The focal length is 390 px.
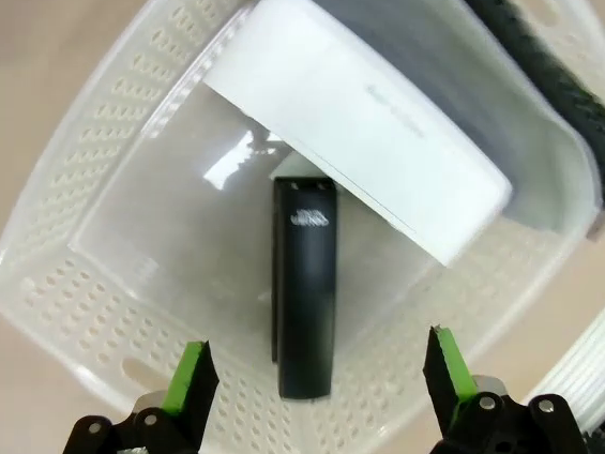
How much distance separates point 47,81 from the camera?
18.2cm

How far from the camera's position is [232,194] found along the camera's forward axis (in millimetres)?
215

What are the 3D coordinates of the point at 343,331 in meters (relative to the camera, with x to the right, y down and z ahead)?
(0.027, 0.068, 0.244)

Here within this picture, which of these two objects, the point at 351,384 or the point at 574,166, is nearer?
the point at 574,166

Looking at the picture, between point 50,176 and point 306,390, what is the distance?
16.2 centimetres

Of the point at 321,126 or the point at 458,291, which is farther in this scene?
the point at 458,291

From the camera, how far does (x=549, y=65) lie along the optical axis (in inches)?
4.23

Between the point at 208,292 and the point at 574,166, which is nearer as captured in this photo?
the point at 574,166

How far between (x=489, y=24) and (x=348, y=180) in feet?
0.252

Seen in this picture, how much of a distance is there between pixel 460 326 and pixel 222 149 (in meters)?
0.160

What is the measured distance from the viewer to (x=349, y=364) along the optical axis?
0.237 m

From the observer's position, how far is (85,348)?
16.3 centimetres

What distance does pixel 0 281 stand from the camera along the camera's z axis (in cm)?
14.3

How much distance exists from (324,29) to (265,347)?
19.2 centimetres

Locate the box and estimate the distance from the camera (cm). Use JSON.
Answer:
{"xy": [362, 129], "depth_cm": 13.7}

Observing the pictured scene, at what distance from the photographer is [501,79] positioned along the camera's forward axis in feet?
0.395

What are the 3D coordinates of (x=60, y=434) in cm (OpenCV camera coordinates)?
(-20.4, 17.2, 24.7)

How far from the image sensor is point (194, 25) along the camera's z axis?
156mm

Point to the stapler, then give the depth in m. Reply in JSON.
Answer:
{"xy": [303, 277], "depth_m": 0.175}
